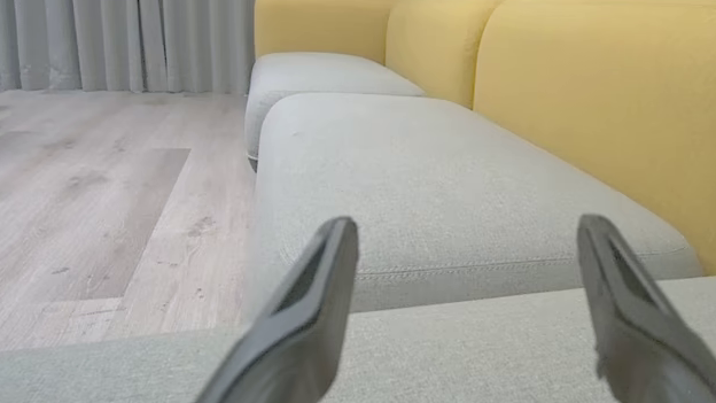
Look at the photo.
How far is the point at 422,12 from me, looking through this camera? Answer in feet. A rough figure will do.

7 ft

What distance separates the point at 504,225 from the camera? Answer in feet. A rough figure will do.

2 ft

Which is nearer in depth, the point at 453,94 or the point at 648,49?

the point at 648,49

